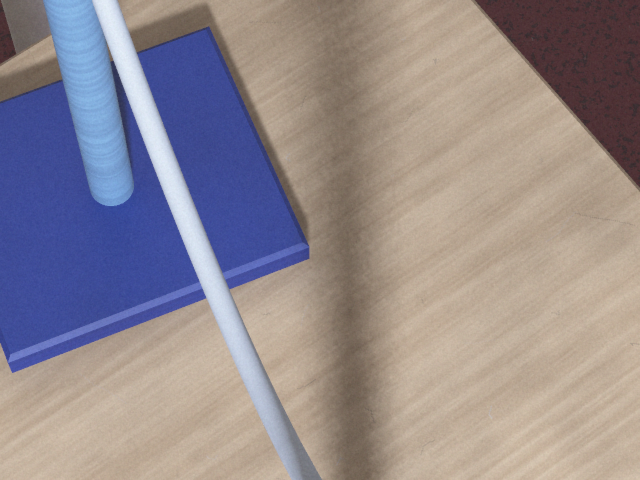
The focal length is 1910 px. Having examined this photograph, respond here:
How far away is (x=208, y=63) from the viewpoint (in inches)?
28.93

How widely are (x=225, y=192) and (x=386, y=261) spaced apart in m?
0.066

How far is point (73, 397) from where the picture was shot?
0.697 metres

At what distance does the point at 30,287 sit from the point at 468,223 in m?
0.166

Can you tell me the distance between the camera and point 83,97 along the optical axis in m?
0.631

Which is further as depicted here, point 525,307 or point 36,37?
point 36,37

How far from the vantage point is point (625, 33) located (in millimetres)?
1528

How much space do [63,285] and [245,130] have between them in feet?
0.299

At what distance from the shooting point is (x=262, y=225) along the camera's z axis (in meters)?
0.708

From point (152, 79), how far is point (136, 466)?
15.0 centimetres

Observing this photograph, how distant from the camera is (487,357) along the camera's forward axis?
704 millimetres

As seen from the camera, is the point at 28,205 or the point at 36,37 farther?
the point at 36,37

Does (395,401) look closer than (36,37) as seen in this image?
Yes

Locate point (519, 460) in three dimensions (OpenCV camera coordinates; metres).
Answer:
(0.072, 0.079, 0.688)

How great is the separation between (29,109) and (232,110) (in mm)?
77

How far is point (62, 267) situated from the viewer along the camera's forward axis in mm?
701

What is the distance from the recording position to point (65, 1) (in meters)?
0.574

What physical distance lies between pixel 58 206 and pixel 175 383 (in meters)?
0.080

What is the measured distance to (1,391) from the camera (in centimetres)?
69.7

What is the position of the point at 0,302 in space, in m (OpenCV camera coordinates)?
(-0.116, 0.023, 0.695)

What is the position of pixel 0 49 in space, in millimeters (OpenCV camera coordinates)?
(-254, -151, 1519)
